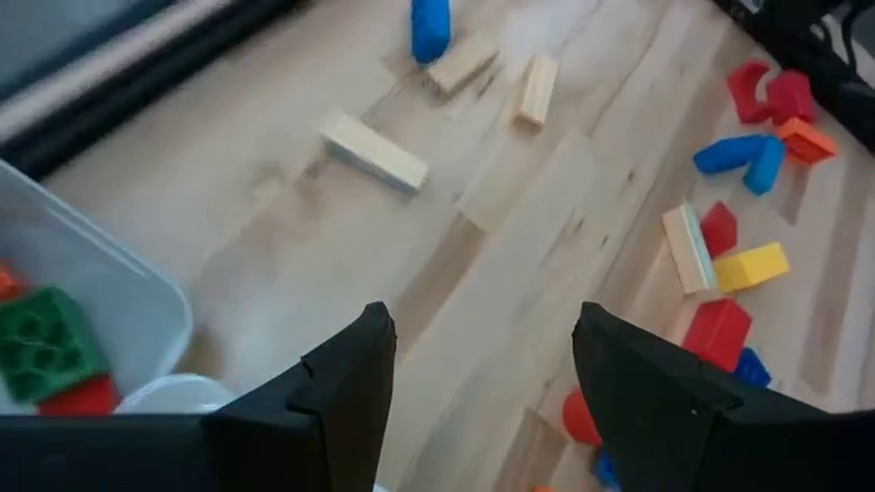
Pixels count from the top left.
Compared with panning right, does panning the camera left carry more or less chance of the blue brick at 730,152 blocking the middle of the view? Less.
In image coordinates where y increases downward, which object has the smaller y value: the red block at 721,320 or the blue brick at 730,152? The blue brick.
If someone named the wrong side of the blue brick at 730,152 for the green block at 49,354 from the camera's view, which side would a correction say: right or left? Left.
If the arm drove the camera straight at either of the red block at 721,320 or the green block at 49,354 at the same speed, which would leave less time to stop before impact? The green block.
